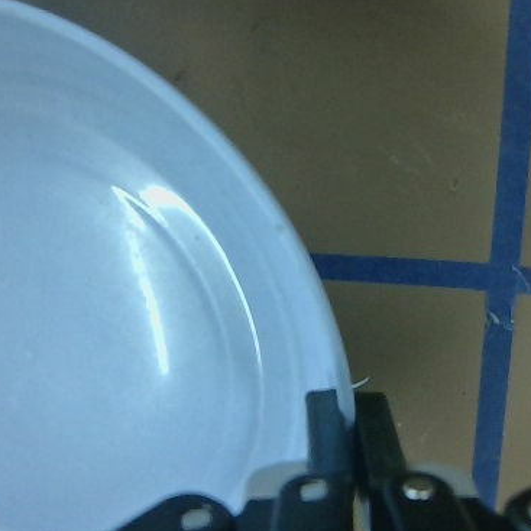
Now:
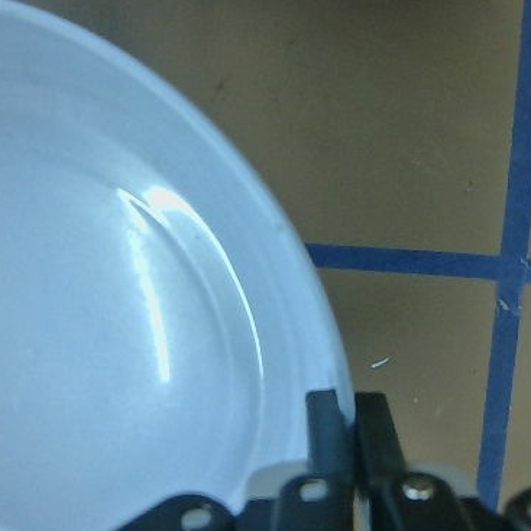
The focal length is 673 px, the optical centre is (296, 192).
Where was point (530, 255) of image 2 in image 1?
[523, 262]
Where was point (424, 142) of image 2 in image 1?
[404, 137]
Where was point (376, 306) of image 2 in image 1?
[354, 319]
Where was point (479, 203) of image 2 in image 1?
[466, 204]
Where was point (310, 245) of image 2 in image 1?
hidden
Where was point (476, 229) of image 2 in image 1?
[463, 233]
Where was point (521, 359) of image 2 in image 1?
[515, 377]
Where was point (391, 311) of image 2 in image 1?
[370, 325]
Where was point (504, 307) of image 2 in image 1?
[495, 320]
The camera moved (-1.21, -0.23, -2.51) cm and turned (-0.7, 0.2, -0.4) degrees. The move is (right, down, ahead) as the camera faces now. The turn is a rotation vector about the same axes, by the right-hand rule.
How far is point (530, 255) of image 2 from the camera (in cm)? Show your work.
Match in image 1: (523, 262)
Lens distortion: small
Corrected for the turn = (523, 262) rotated by (0.7, -0.2, 0.4) degrees = (520, 255)
Shift in x = 520 - 530 = -10 px
Pixels from centre = 520 - 296 = 224 px
Depth = (focal length * move right - pixels from centre * move ahead) / shift = (673 * (-1.21) - 224 * (-2.51)) / (-10) = (-814.33 - (-562.24)) / (-10) = -252.09 / (-10) = 25.2 cm
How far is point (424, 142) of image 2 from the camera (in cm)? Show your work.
Match in image 1: (404, 137)
Lens distortion: small
Corrected for the turn = (404, 137) rotated by (0.7, -0.2, 0.4) degrees = (402, 129)
Shift in x = 402 - 424 = -22 px
Pixels from centre = 402 - 296 = 106 px
Depth = (focal length * move right - pixels from centre * move ahead) / shift = (673 * (-1.21) - 106 * (-2.51)) / (-22) = (-814.33 - (-266.06)) / (-22) = -548.27 / (-22) = 24.9 cm
